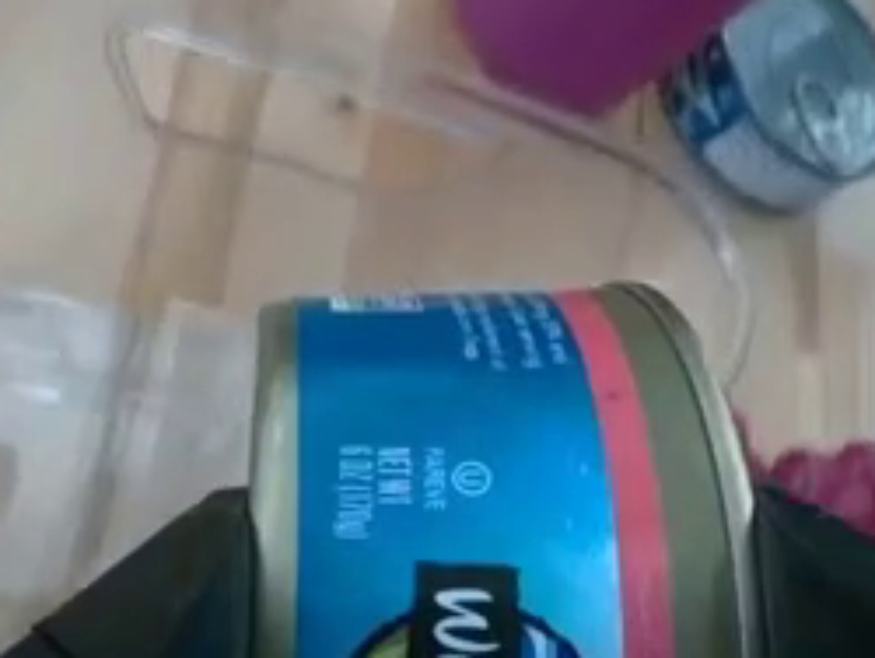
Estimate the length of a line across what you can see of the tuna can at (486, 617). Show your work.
Actual size ≈ 4.2 cm
Endpoints: (260, 617), (757, 617)
Apparent size = 757 − 260 = 497 px
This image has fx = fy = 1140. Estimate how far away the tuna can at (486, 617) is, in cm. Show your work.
Distance from the camera = focal length × actual size ÷ apparent size = 1140 × 4.2 ÷ 497 = 9.6 cm
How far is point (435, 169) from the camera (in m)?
0.330
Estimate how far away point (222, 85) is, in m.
0.303
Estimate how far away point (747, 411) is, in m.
0.361
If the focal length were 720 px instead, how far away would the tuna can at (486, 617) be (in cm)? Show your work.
Distance from the camera = focal length × actual size ÷ apparent size = 720 × 4.2 ÷ 497 = 6.1 cm
